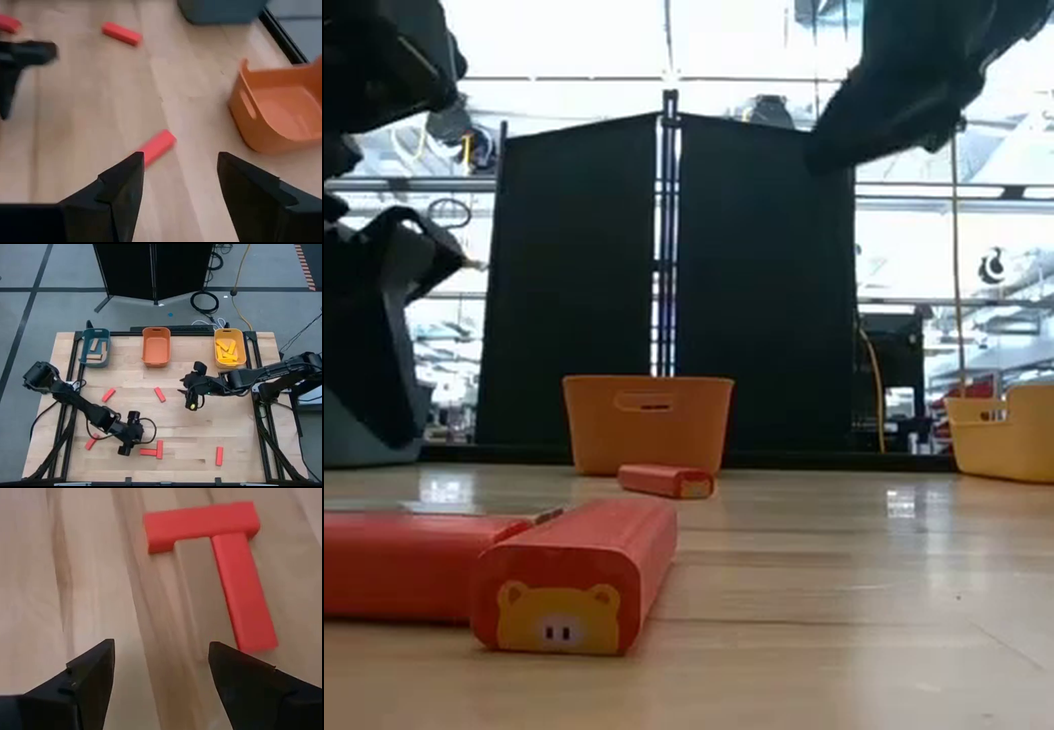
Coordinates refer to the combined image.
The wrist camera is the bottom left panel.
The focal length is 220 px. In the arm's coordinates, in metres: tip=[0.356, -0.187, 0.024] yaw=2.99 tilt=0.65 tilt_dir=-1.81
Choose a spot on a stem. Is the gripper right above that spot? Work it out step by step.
Stem: pixel (242, 588)
Going straight down, the gripper lands at: (157, 660)
Error right in the image ≈ 0.052 m
Error up in the image ≈ 0.042 m
Image right, in the arm's axes = (cos(yaw), sin(yaw)) = (cos(2.99), sin(2.99)) = (-0.989, 0.151)
Image up, in the arm's axes = (-sin(yaw), cos(yaw)) = (-0.151, -0.989)
Move = error right × image right + error up × image up = 0.052 × (-0.989, 0.151) + 0.042 × (-0.151, -0.989) = (-0.058, -0.034) m
New position = tip + move = (0.356, -0.187) + (-0.058, -0.034) = (0.298, -0.221) m
Distance to move = √((-0.058)² + (-0.034)²) = 0.067 m
Lined up (within 0.02 m)? 0.067 ≥ 0.02, so no
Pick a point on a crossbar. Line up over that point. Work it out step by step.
Crossbar: pixel (201, 526)
Going straight down, the gripper lands at: (157, 660)
Error right in the image ≈ 0.029 m
Error up in the image ≈ 0.086 m
Image right, in the arm's axes = (cos(yaw), sin(yaw)) = (cos(2.99), sin(2.99)) = (-0.989, 0.151)
Image up, in the arm's axes = (-sin(yaw), cos(yaw)) = (-0.151, -0.989)
Move = error right × image right + error up × image up = 0.029 × (-0.989, 0.151) + 0.086 × (-0.151, -0.989) = (-0.042, -0.081) m
New position = tip + move = (0.356, -0.187) + (-0.042, -0.081) = (0.314, -0.268) m
Distance to move = √((-0.042)² + (-0.081)²) = 0.091 m
Already lined up (within 0.02 m)? 0.091 ≥ 0.02, so no
